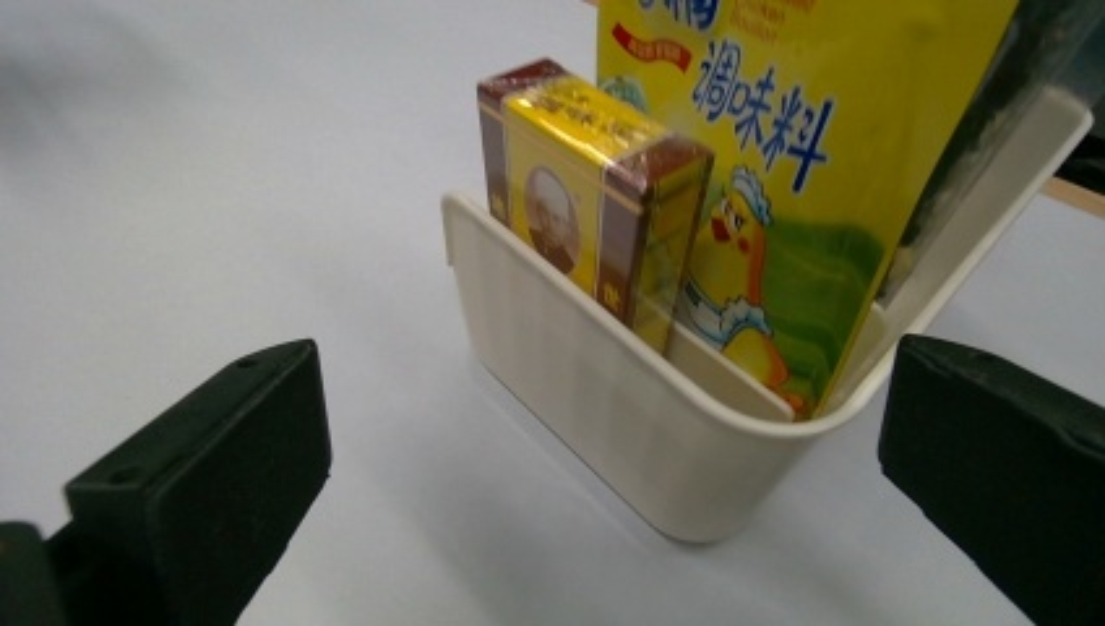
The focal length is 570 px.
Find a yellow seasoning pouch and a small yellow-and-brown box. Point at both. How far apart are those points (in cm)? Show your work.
Yellow seasoning pouch: pixel (819, 87), depth: about 11.3 cm
Small yellow-and-brown box: pixel (595, 176), depth: about 13.4 cm
Gap across the image: about 4.5 cm
Depth gap = 13.4 - 11.3 = 2.1 cm
Straight-line distance = sqrt(gap across the image^2 + depth gap^2) = sqrt(4.5^2 + 2.1^2) = 5.0 cm
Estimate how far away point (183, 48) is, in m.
0.42
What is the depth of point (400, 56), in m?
0.43
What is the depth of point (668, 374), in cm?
13.1
